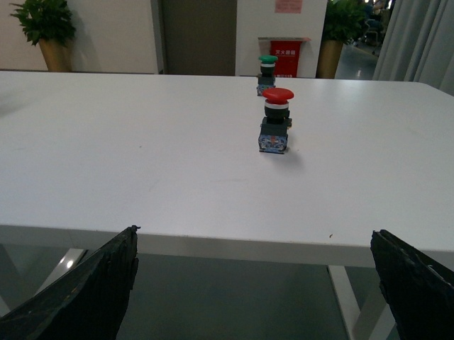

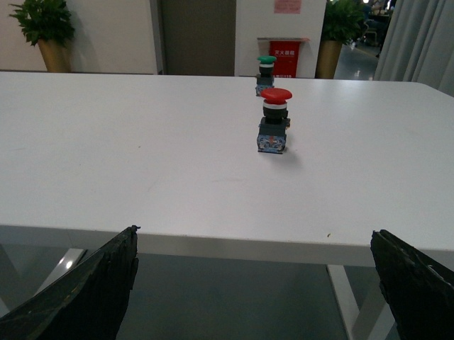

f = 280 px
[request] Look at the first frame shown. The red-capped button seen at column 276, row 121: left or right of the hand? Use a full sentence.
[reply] To bring the tool in line with the red-capped button seen at column 276, row 121, nudge it right.
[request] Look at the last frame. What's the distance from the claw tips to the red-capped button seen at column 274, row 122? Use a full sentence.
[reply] From the end effector fingertips to the red-capped button seen at column 274, row 122 it is 0.273 metres.
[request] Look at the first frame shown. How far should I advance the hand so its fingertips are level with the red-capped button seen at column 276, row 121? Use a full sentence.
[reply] Ignoring sideways offset, the red-capped button seen at column 276, row 121 is ahead of the fingertips along the gripper's axis by 0.262 metres.
